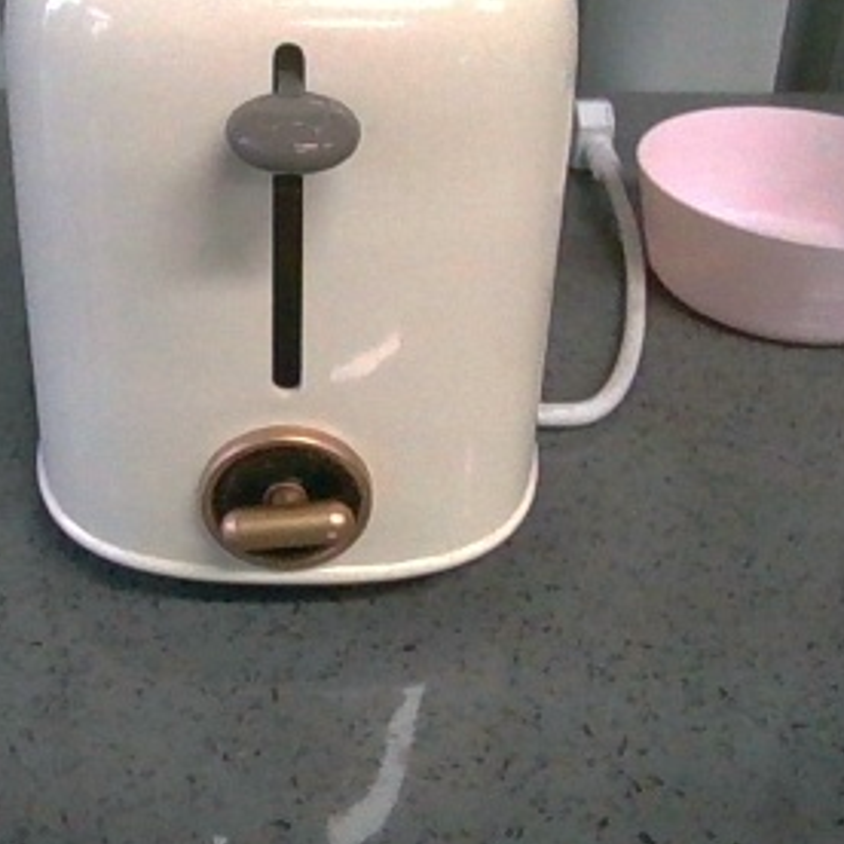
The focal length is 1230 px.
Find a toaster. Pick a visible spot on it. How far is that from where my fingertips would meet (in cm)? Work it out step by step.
Where the fingertips would meet: at (391, 505), depth ≈ 10.2 cm
Toaster: at (292, 120), depth ≈ 22.1 cm
Ahead = object depth − fingertip depth = 22.1 − 10.2 = 11.9 cm
Right of the fingertips ≈ -0.6 cm
Down from the fingertips ≈ -4.8 cm
Total distance = √(ahead² + right² + down²) = √(11.9² + (-0.6)² + (-4.8)²) = 12.8 cm
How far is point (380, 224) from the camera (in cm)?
25.0
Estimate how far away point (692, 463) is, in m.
0.359
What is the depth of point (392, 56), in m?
0.236
